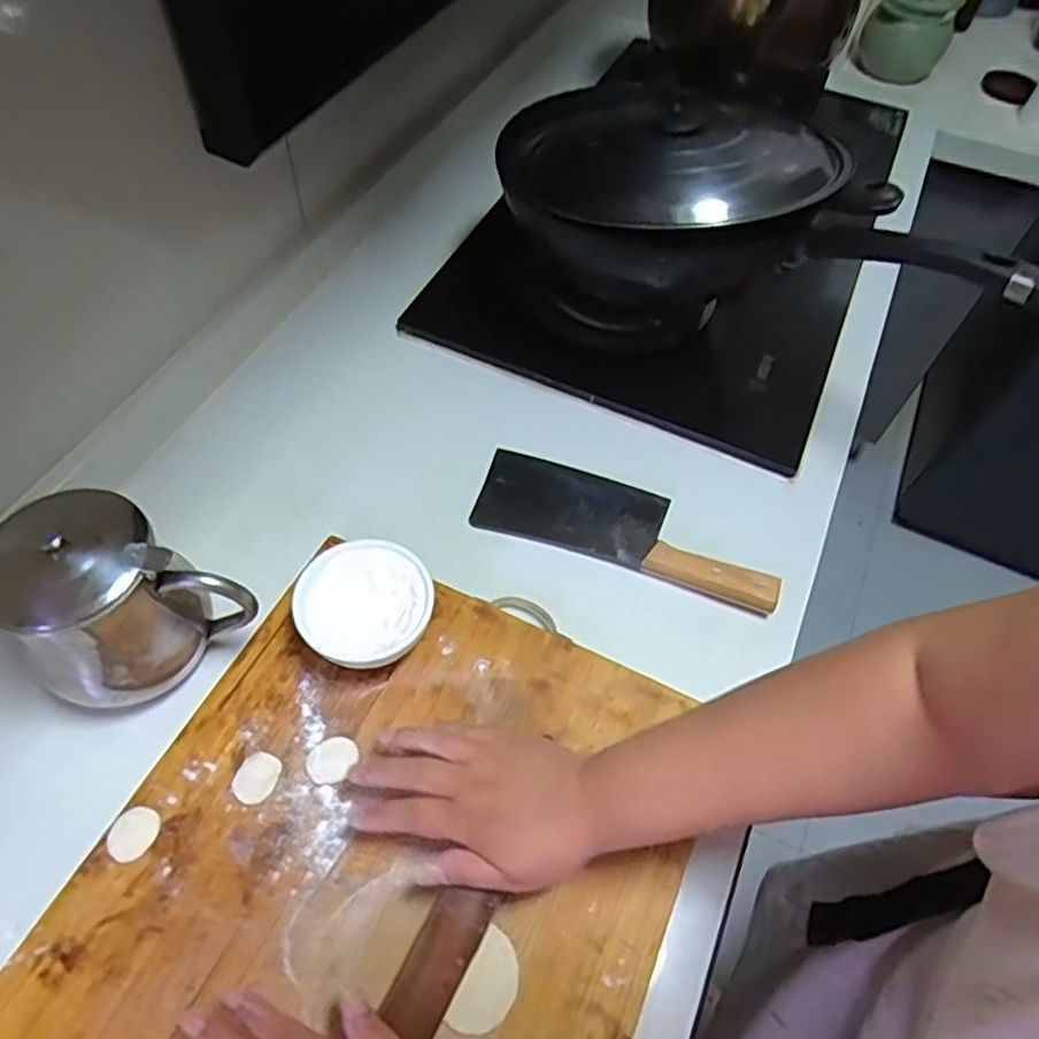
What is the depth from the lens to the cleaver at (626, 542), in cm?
65.1
